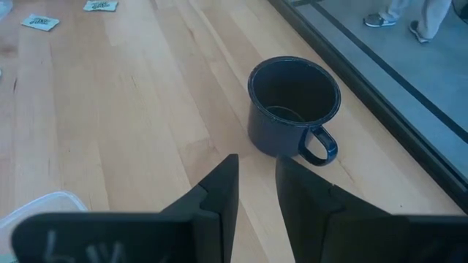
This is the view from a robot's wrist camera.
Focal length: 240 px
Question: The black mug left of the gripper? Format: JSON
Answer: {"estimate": false}

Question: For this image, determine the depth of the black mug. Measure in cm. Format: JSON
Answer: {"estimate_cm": 31.5}

